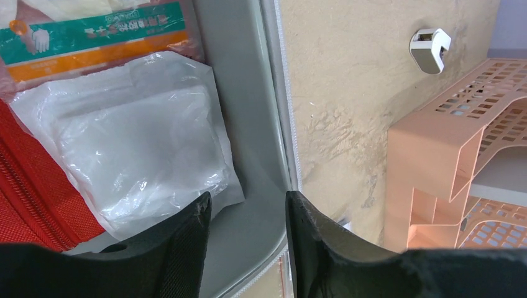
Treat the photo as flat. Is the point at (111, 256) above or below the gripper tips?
below
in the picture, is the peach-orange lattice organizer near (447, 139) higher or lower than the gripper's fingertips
higher
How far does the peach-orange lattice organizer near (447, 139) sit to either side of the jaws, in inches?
9 in right
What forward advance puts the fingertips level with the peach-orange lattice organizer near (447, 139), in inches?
6 in
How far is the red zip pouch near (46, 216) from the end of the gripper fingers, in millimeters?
108 mm
